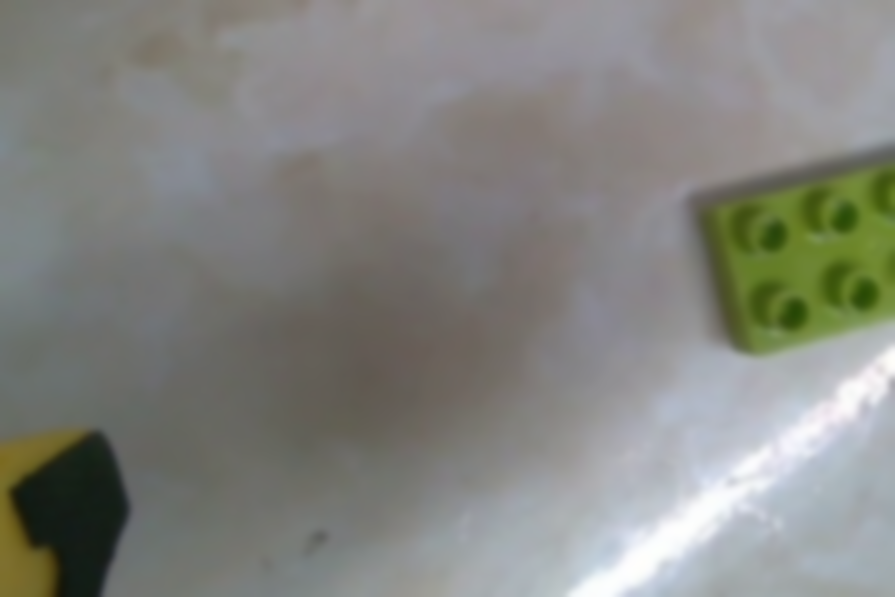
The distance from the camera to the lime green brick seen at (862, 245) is 16.8 cm.
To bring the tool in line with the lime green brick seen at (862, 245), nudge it right.
